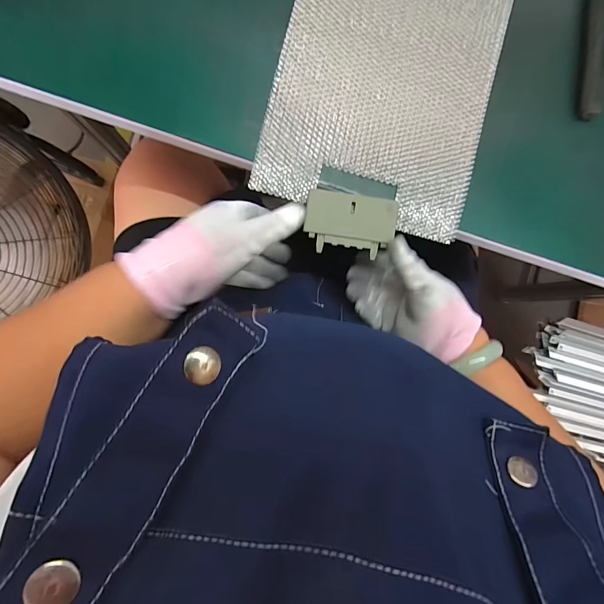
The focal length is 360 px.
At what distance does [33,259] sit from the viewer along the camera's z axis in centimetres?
65.3

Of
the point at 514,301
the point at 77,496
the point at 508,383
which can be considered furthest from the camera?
the point at 514,301

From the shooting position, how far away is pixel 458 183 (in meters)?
0.346

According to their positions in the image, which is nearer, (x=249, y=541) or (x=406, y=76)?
(x=249, y=541)

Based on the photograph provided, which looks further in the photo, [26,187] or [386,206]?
[26,187]

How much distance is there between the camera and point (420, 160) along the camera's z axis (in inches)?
13.61

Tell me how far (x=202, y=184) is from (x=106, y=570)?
438 millimetres

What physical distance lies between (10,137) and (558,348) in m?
0.923

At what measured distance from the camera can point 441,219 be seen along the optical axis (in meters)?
0.350

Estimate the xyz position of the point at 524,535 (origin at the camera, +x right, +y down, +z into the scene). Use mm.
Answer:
(96, 101, 156)

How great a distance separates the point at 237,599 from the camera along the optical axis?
13.2 centimetres

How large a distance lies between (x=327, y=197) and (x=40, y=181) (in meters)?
0.579

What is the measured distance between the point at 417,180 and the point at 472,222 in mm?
201

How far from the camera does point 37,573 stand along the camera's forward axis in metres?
0.110

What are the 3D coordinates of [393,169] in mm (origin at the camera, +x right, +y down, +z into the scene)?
(87, -127, 346)

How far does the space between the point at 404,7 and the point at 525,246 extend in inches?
11.72

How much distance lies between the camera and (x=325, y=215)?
0.342m

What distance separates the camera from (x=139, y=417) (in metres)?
0.127

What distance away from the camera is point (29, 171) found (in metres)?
0.624

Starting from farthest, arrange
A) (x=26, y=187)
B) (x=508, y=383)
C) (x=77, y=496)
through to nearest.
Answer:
(x=26, y=187) > (x=508, y=383) > (x=77, y=496)

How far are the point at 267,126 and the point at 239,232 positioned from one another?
125 mm

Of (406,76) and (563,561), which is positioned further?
(406,76)

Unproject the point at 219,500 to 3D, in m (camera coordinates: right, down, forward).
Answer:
(-0.032, 0.078, 0.142)
